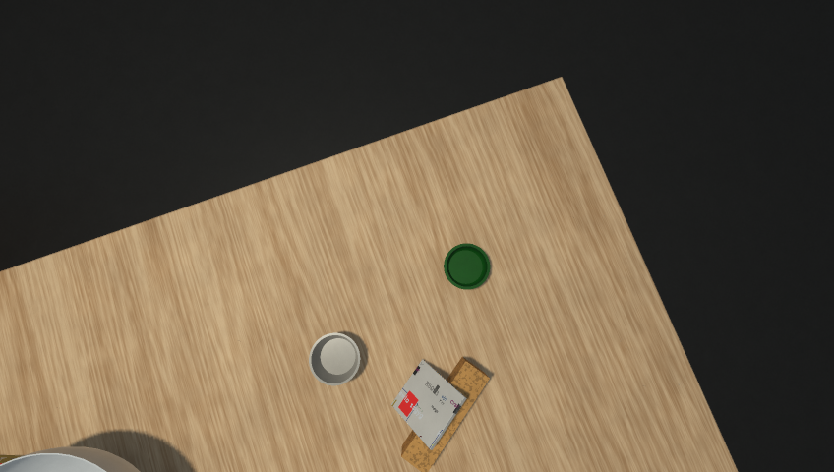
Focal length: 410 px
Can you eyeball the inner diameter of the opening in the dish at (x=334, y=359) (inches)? 2
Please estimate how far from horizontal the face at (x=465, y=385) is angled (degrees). 0
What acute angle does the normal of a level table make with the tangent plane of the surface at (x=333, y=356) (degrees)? 90
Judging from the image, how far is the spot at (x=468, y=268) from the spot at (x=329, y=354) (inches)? 8
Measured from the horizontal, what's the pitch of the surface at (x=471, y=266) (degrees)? 0
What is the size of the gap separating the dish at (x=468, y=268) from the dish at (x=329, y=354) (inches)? 5
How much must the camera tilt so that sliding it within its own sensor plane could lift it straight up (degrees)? 82
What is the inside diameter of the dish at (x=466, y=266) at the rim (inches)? 2
